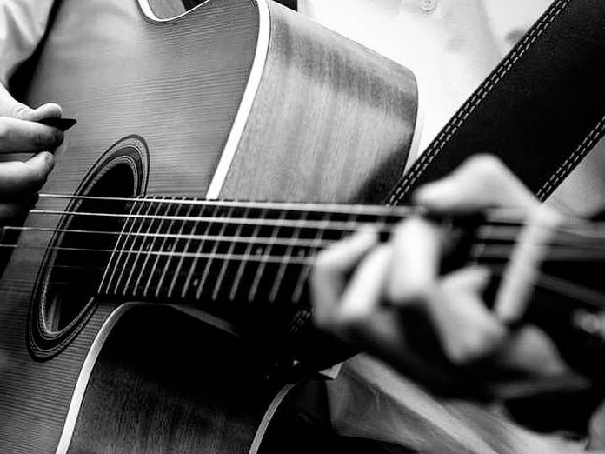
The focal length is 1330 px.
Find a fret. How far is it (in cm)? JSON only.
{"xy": [138, 243], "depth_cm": 78.9}
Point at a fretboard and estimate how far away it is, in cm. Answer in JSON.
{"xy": [227, 248], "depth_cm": 69.6}
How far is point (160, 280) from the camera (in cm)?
74.5
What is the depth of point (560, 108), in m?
0.779
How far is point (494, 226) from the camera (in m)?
0.574
